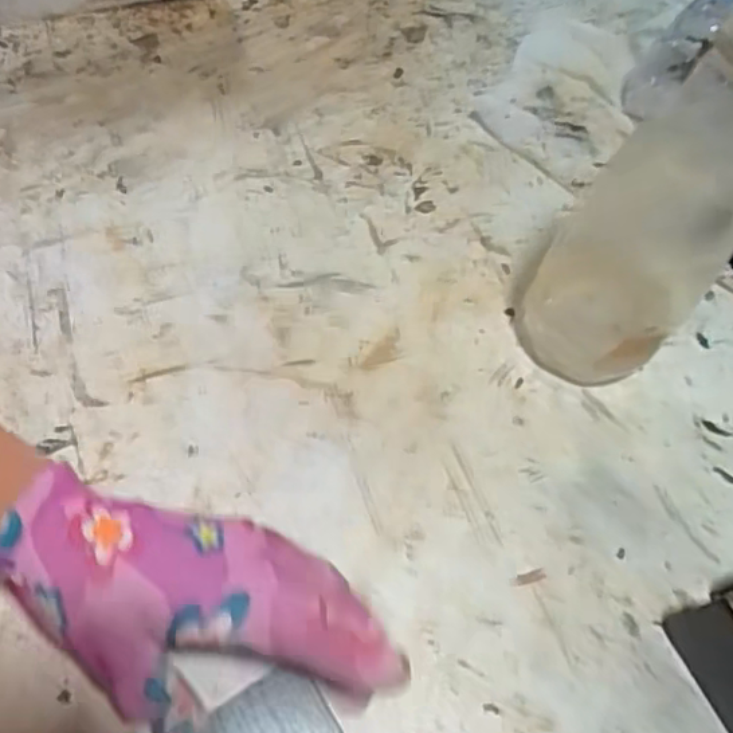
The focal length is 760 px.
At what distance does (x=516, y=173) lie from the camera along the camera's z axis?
21.75 inches

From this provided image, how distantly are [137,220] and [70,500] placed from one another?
22.8 cm

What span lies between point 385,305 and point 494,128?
18.1 centimetres

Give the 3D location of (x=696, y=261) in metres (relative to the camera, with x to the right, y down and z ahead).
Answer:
(0.157, -0.054, 0.393)

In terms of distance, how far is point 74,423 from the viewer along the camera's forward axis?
0.411 metres

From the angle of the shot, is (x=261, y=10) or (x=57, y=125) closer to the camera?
(x=57, y=125)

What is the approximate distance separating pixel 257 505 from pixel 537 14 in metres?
0.500

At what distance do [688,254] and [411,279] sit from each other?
16.1cm

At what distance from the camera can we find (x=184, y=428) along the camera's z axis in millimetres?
420

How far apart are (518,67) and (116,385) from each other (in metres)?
0.413

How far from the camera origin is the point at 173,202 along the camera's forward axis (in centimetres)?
49.7

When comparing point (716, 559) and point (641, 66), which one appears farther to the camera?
point (641, 66)

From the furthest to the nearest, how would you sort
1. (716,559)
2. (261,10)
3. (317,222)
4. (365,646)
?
(261,10), (317,222), (716,559), (365,646)

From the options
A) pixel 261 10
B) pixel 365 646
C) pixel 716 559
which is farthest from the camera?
pixel 261 10

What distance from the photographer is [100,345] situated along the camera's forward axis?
436mm

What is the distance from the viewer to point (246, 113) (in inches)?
21.97

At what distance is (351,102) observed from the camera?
1.888 feet

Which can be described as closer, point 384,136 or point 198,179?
point 198,179

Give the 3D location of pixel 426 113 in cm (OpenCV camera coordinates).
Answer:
(4.5, -19.7, 57.9)

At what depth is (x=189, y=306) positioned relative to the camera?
45.7cm

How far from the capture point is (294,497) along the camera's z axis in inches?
16.16

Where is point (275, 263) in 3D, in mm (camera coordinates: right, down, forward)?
(-60, -67, 485)

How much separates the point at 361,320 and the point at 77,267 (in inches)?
7.26
